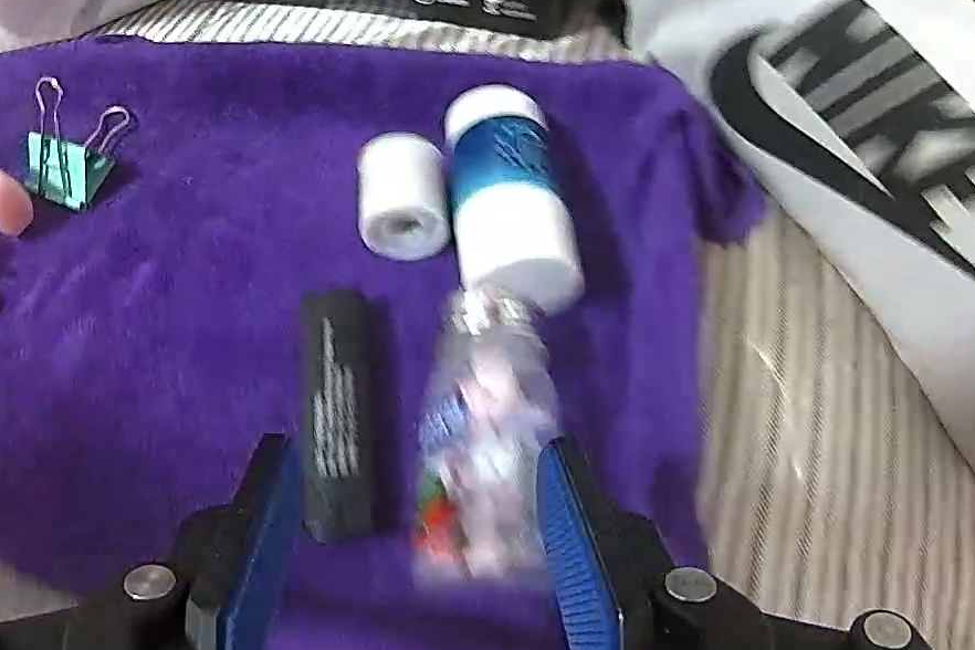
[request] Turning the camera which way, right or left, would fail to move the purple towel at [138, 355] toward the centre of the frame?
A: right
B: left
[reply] A: right
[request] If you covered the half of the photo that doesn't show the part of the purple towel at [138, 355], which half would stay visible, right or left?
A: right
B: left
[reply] B: left
